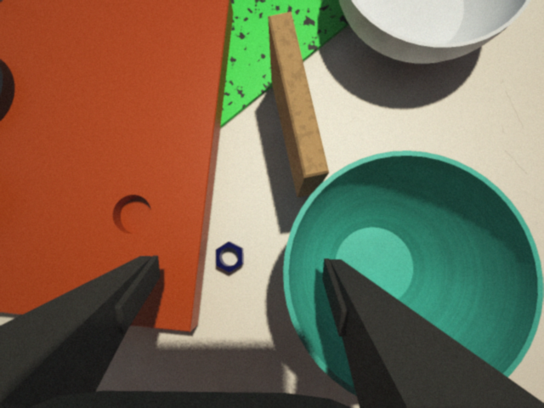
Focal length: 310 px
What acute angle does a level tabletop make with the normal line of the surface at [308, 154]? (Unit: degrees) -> 90 degrees.
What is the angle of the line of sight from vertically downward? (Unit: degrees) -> 7 degrees.
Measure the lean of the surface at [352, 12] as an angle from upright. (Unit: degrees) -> 5 degrees.
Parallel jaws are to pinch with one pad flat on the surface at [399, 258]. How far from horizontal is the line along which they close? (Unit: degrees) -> 90 degrees.
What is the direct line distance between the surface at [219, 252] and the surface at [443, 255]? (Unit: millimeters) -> 101mm.
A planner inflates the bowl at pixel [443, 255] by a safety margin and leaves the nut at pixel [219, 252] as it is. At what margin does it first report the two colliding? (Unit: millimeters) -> 32mm.
